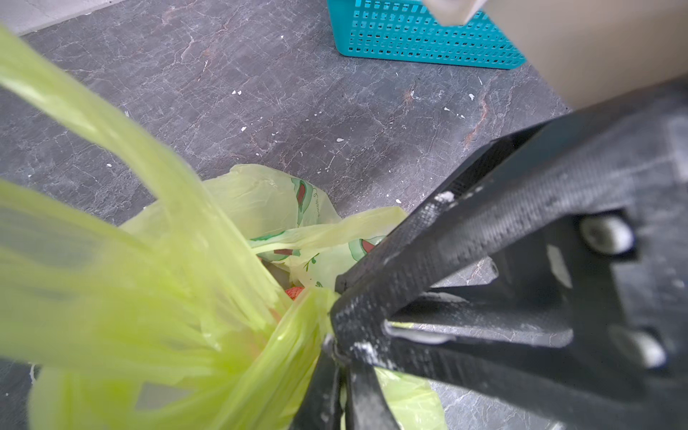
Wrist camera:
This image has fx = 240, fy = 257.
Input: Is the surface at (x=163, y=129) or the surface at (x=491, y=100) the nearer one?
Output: surface at (x=163, y=129)
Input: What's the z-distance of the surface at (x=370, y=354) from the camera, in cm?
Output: 6.8
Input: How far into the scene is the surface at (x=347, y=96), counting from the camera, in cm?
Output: 33.2
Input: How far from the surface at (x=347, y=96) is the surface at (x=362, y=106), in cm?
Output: 2.4
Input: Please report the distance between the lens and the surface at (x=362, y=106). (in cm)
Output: 33.0
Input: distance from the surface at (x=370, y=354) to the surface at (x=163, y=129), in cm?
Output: 34.3
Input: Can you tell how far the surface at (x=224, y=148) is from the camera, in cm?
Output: 29.3
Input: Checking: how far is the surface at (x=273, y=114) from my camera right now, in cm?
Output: 31.3
